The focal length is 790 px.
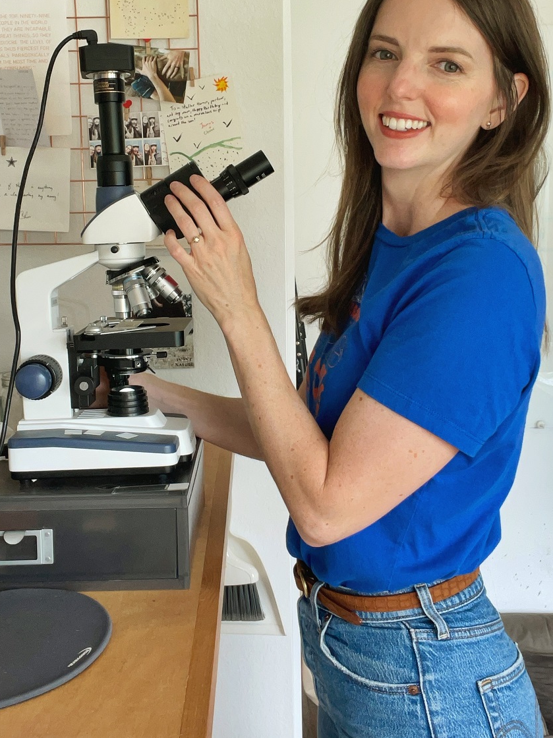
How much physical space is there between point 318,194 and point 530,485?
1240mm

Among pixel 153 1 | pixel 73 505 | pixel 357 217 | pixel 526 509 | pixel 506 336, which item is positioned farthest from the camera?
pixel 526 509

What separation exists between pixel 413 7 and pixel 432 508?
636 mm

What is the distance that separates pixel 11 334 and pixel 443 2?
1.06m

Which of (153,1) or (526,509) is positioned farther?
(526,509)

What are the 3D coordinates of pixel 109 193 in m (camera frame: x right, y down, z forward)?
(-0.23, -0.24, 1.08)

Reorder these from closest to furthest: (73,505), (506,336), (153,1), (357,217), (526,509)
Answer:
(506,336), (73,505), (357,217), (153,1), (526,509)

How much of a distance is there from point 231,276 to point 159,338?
0.13 meters

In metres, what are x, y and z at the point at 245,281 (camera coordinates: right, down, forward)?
(-0.04, -0.11, 0.98)

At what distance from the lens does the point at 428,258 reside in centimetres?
91

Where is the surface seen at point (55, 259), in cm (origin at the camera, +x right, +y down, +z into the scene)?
(-45, -22, 160)

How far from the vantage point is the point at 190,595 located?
998mm

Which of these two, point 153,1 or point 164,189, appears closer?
point 164,189

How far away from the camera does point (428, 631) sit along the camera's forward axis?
37.3 inches

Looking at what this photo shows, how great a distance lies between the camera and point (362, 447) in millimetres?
838

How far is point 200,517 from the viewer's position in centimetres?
121

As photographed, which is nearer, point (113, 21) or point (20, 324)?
point (20, 324)

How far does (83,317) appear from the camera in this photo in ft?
5.35

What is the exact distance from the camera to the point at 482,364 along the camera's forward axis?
0.81 meters

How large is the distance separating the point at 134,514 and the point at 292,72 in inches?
80.1

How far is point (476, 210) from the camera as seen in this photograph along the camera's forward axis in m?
0.95

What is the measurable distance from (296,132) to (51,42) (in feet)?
4.07

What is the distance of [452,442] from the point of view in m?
0.83
